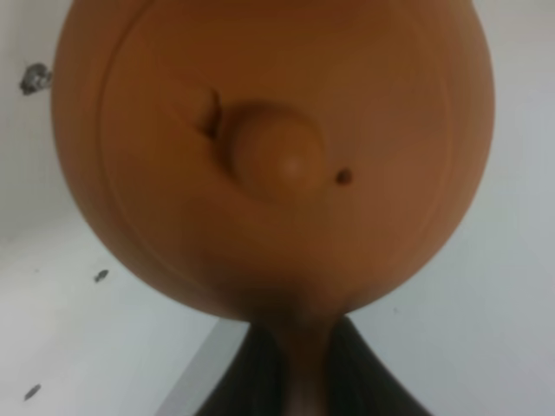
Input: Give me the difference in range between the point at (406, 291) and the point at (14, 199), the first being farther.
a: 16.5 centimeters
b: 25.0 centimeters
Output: b: 25.0 centimeters
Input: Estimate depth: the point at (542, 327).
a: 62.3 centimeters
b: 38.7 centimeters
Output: b: 38.7 centimeters
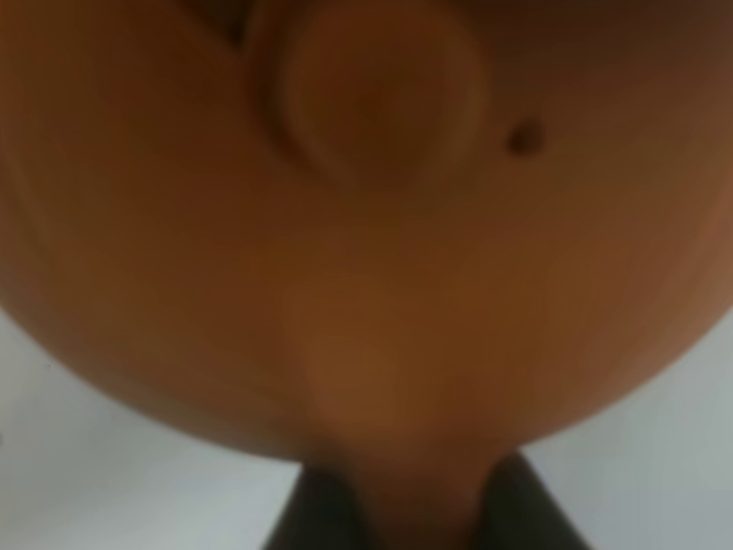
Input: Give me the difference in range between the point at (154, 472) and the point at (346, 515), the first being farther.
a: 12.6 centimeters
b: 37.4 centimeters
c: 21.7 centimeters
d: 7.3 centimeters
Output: a: 12.6 centimeters
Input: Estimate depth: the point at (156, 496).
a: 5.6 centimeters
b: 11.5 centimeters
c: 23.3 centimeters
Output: c: 23.3 centimeters
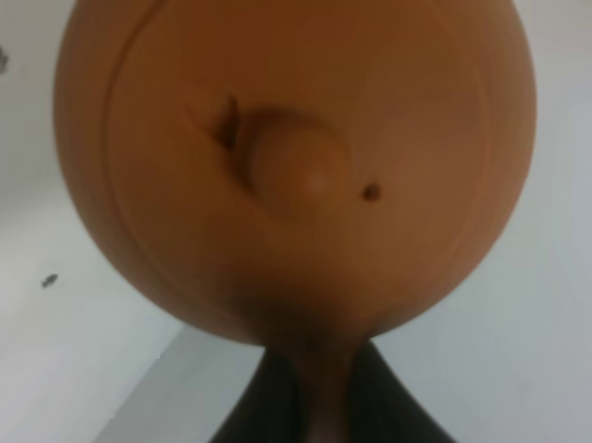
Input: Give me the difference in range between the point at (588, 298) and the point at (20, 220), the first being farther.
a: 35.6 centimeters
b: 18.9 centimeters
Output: b: 18.9 centimeters
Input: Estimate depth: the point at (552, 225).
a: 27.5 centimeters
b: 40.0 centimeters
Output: b: 40.0 centimeters
